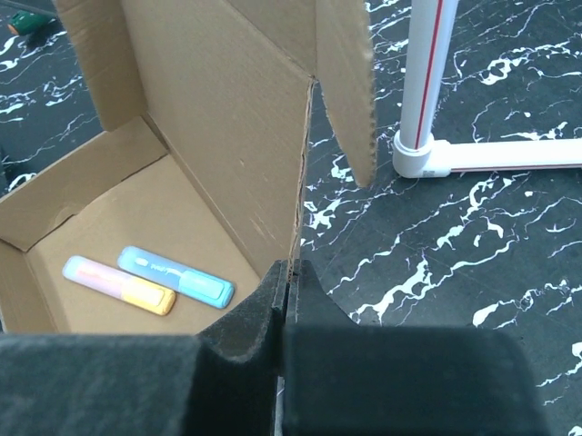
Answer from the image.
Operator: Where along the depth axis is point (417, 219), counting from the camera?
Robot: 353 millimetres
Operator: Where along the depth axis is point (551, 63), counting from the camera?
Robot: 400 millimetres
Operator: Where along the depth axis is point (391, 253), counting from the camera?
Robot: 344 millimetres
Operator: Where along the depth axis is point (25, 169), counting from the camera?
Robot: 467 millimetres
Operator: Where along the depth axis is point (160, 278), counting from the camera?
Robot: 353 millimetres
Operator: Where along the depth axis is point (438, 82), counting from the camera?
Robot: 260 millimetres
Operator: is the camera less than 610 millimetres away from point (383, 167)
Reply YES or NO.
Robot: YES
